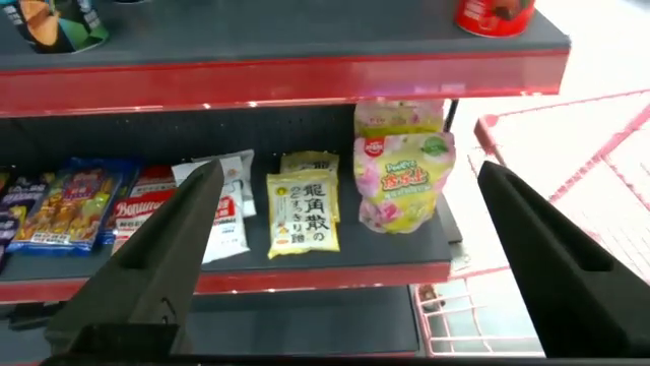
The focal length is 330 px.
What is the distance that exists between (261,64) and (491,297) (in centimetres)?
107.8

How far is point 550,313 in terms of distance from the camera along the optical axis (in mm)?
85

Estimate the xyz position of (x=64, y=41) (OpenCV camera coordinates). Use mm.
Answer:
(-230, -126, 296)

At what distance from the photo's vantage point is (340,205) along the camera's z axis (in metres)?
0.69

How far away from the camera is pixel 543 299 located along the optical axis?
0.289ft

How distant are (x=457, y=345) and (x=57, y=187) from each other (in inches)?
42.08

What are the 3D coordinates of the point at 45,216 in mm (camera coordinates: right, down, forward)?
(-554, 64, 664)

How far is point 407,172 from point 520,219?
473 millimetres

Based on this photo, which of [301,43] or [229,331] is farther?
[229,331]

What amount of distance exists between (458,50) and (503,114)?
0.33 metres

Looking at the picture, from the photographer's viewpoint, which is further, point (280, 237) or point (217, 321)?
point (217, 321)

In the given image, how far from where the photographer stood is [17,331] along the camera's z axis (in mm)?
931

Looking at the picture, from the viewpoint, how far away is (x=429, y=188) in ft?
1.92

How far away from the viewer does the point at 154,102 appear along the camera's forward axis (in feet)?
1.01

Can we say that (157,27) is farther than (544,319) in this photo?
Yes

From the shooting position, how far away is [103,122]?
2.314 feet

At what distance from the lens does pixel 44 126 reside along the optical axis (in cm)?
70.8

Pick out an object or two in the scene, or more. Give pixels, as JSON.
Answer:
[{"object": "pink wire cart", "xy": [569, 107]}]
